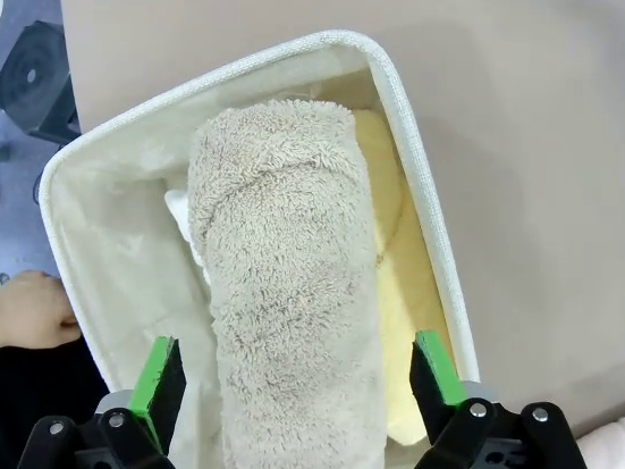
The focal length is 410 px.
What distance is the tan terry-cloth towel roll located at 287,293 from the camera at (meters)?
Roughly 0.176m
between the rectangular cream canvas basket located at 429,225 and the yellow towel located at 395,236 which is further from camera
The yellow towel
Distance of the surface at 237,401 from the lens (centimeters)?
Roughly 17.7cm
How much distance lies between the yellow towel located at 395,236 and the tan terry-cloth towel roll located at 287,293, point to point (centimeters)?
Roughly 9.8cm
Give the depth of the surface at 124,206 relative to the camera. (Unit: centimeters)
Roughly 29.8cm
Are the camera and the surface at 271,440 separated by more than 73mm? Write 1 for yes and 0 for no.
1
